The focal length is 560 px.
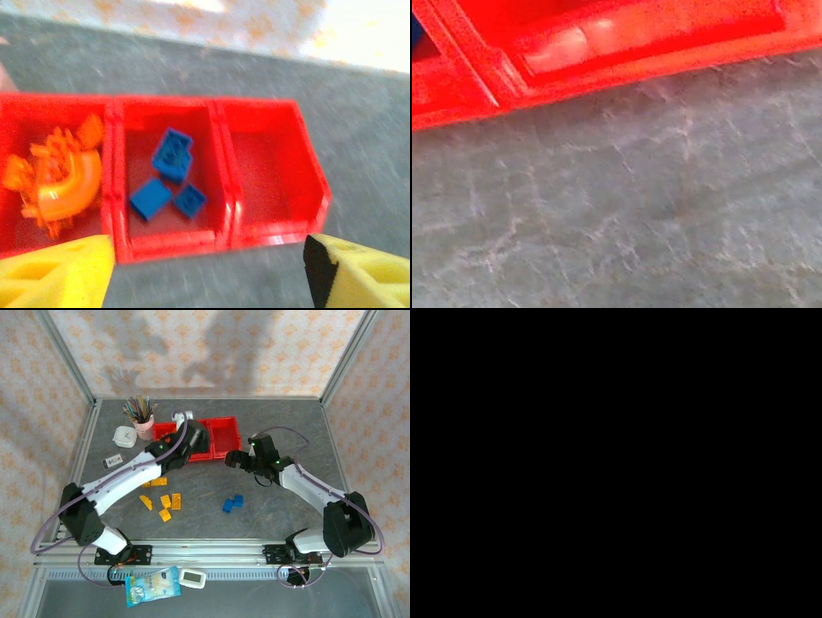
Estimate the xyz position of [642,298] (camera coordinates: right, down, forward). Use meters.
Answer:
(0.010, 0.054, 0.208)

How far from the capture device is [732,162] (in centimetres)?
19.6

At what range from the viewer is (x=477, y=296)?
0.247 metres

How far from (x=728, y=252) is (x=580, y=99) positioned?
0.284 ft

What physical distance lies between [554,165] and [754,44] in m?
0.104

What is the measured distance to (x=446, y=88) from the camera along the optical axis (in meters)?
0.214

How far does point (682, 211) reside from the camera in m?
0.203

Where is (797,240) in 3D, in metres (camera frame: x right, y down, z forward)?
(0.059, 0.029, 0.182)

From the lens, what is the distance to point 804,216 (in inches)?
7.17

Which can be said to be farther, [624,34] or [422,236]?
[422,236]

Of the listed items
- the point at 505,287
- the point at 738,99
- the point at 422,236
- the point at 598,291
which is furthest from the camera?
the point at 422,236

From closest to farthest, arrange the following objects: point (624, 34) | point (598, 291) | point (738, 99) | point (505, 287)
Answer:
1. point (624, 34)
2. point (738, 99)
3. point (598, 291)
4. point (505, 287)

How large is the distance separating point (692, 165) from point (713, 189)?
0.012m

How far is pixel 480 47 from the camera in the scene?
190 millimetres

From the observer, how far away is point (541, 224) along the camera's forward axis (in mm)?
234

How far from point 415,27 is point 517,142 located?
82mm

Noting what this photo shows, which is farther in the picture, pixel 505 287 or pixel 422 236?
pixel 422 236

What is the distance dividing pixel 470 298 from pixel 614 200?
0.086 metres

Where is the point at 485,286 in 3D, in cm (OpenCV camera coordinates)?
(-5.9, 5.9, 24.6)

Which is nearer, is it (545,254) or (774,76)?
(774,76)

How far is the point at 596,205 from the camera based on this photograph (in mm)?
221

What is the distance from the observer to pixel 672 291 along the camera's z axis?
20.2 centimetres

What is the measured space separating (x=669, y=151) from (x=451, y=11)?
0.298ft
